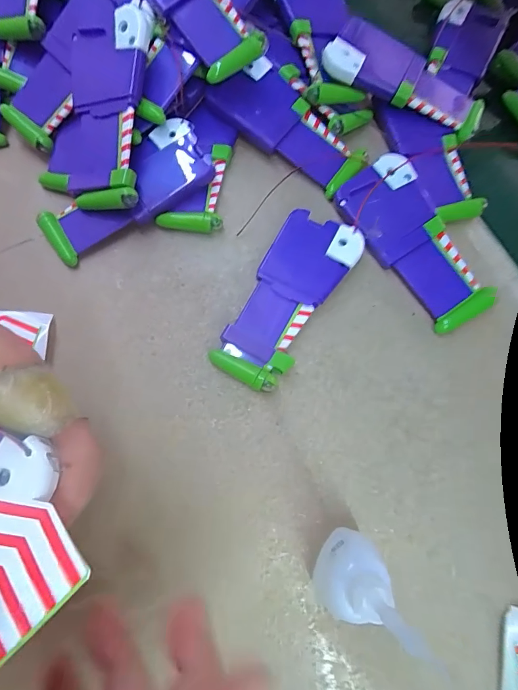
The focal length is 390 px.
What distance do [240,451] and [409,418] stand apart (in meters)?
0.100

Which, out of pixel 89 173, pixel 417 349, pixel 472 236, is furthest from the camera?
pixel 89 173

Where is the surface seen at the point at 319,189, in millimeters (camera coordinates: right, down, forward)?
(42, -109, 270)

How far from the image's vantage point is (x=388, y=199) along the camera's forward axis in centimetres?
25.4

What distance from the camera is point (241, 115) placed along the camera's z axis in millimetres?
267

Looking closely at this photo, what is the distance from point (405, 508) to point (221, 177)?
0.243 meters

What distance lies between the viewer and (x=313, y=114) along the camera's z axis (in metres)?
0.276

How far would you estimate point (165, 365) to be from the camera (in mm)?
238

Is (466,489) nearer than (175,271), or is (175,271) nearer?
(466,489)

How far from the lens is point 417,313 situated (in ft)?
0.811

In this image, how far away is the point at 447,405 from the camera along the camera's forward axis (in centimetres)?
23.0

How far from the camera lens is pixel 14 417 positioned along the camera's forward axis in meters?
0.124

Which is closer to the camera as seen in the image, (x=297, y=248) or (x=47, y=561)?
(x=47, y=561)

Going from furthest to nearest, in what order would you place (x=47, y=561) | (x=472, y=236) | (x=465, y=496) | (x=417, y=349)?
1. (x=472, y=236)
2. (x=417, y=349)
3. (x=465, y=496)
4. (x=47, y=561)

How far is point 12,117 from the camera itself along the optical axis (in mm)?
269

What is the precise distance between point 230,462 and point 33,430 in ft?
0.382

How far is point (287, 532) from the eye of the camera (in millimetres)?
207

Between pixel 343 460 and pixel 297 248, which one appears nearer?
pixel 343 460

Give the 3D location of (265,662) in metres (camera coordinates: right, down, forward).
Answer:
(0.003, 0.157, 0.191)

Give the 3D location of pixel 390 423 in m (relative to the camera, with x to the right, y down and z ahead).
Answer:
(0.077, 0.046, 0.226)

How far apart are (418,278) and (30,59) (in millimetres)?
308

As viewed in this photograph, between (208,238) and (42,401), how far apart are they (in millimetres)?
168

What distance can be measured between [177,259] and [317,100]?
152 mm
